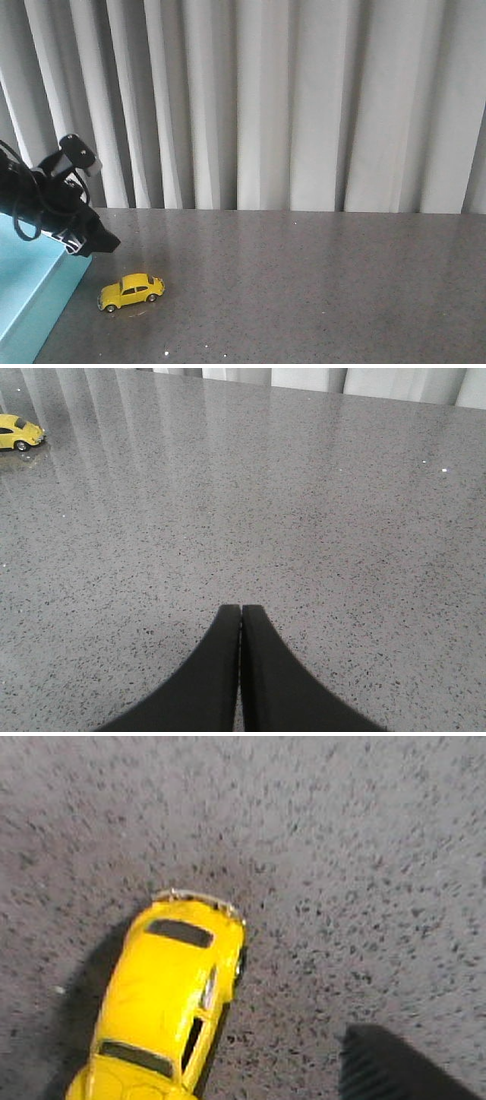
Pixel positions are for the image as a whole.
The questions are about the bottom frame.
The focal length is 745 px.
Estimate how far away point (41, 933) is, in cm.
35.1
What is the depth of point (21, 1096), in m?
0.324
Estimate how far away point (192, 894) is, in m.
0.329
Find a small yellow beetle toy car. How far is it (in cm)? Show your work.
Location: (154, 1038)
Endpoints: (97, 1017), (208, 1054)
Size in pixels = √((208 − 97)² + (1054 − 1017)²) = 117 px
Real size ≈ 4.5 cm
Depth = focal length × real size / size in pixels = 745 × 4.5 / 117 = 28.7 cm
